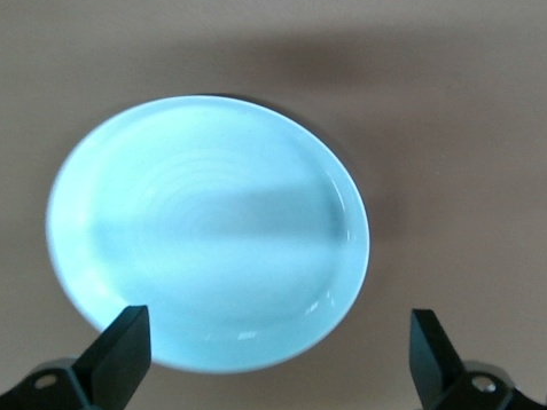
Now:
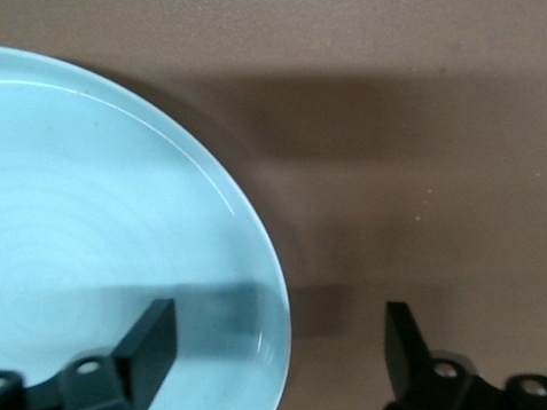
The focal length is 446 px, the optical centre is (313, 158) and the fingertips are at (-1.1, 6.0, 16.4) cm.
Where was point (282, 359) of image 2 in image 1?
[364, 245]
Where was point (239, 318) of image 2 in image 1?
[335, 227]
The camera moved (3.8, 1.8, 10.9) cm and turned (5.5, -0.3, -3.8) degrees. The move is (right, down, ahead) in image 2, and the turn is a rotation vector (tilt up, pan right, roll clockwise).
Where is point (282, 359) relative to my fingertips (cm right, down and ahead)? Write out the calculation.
Match in image 1: (364, 245)
Lens distortion: small
Without the rotation = (364, 245) rotated by (-5.5, 0.3, 3.8) degrees = (360, 294)
Shift in x = 360 - 282 = 78 px
Pixels from centre = 360 - 313 = 47 px
Depth = (focal length · move right - pixels from centre · move ahead) / shift = (446 · 3.8 - 47 · 10.9) / 78 = (1694.8 - 512.3) / 78 = 1182.5 / 78 = 15.2 cm
Right of the camera = (x - centre x) · depth / focal length = (282 - 313) · 15.2 / 446 = -1.1 cm
Down from the camera = (y - centre y) · depth / focal length = (359 - 158) · 15.2 / 446 = 6.9 cm
From the fingertips = (right, down, depth) - fingertips = (-1.1, 6.9, 15.2) - (-1.1, 6.0, 16.4) = (0.0, 0.9, -1.2) cm
Would closing now pinch that exact spot? yes
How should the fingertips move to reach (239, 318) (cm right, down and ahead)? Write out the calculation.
Match in image 1: (335, 227)
Lens distortion: small
Without the rotation = (335, 227) rotated by (-5.5, 0.3, 3.8) degrees = (332, 273)
Shift in x = 332 - 239 = 93 px
Pixels from centre = 332 - 313 = 19 px
Depth = (focal length · move right - pixels from centre · move ahead) / shift = (446 · 3.8 - 19 · 10.9) / 93 = (1694.8 - 207.1) / 93 = 1487.7 / 93 = 16.0 cm
Right of the camera = (x - centre x) · depth / focal length = (239 - 313) · 16.0 / 446 = -2.7 cm
Down from the camera = (y - centre y) · depth / focal length = (318 - 158) · 16.0 / 446 = 5.7 cm
From the fingertips = (right, down, depth) - fingertips = (-2.7, 5.7, 16.0) - (-1.1, 6.0, 16.4) = (-1.6, -0.3, -0.4) cm
Would closing now pinch that exact spot? yes
